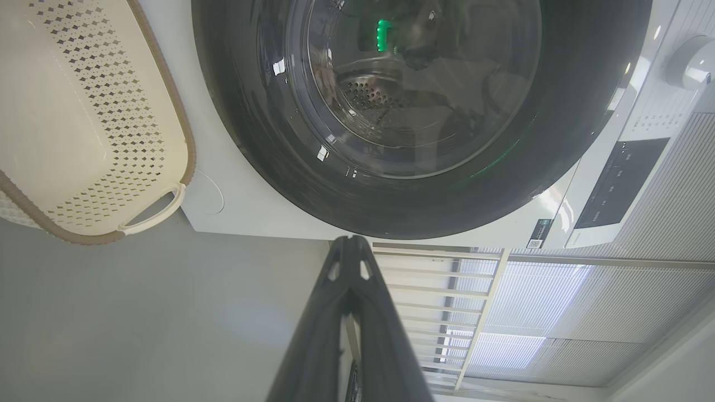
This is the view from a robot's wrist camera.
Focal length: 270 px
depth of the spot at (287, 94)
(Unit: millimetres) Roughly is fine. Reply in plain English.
Around 345 millimeters.
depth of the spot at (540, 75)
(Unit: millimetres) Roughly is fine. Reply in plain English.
Around 290 millimeters.
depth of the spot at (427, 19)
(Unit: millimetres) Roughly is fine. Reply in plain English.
Around 316 millimeters.
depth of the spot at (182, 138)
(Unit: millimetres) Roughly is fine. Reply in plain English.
Around 396 millimeters.
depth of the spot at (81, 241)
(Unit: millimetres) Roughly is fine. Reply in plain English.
Around 280 millimeters.
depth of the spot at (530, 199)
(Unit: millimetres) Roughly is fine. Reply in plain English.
Around 353 millimeters.
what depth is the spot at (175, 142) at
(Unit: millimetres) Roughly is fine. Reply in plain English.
I'd say 396 millimeters.
